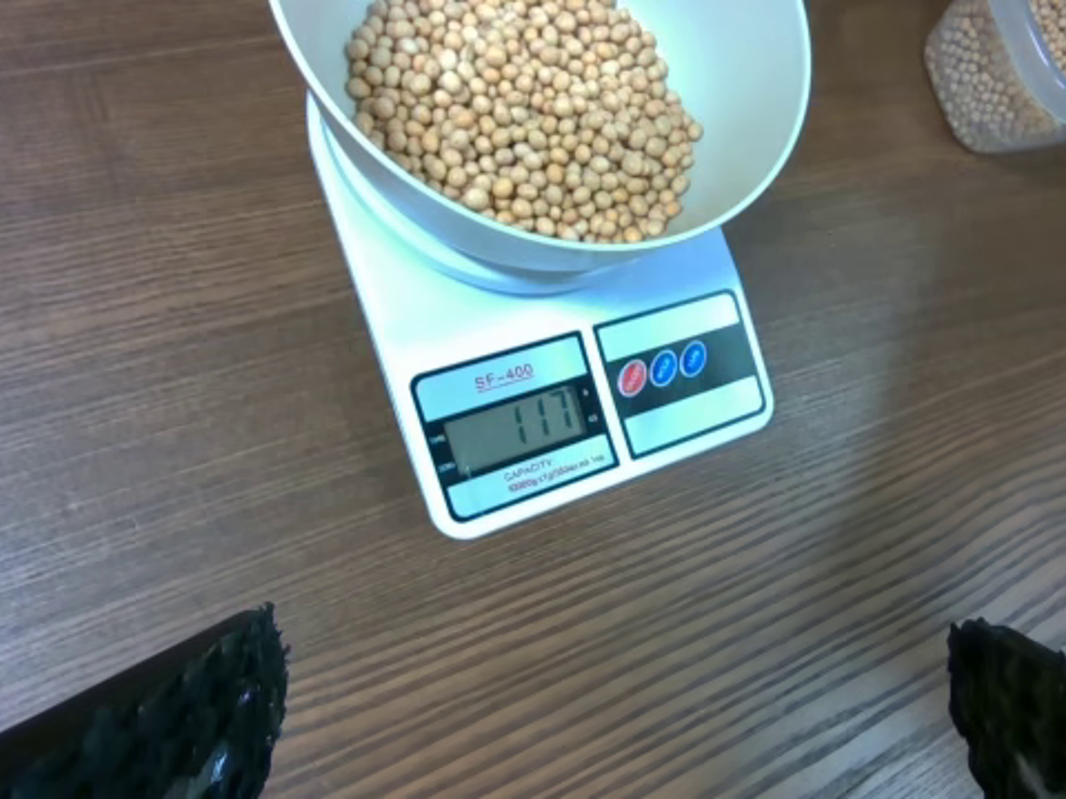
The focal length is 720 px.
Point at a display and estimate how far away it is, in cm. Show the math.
Pixel: (516, 429)
Endpoints: (451, 451), (577, 407)
Apparent size = √((577 − 451)² + (451 − 407)²) = 133 px
Physical size ≈ 5.0 cm
Distance = focal length × physical size / apparent size = 720 × 5.0 / 133 = 27.1 cm
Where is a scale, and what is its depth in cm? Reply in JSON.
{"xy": [576, 378], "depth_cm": 27.9}
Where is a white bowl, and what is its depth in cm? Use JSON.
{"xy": [733, 43], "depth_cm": 26.5}
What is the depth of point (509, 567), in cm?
27.7
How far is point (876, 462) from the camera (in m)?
0.346
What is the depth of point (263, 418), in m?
0.256
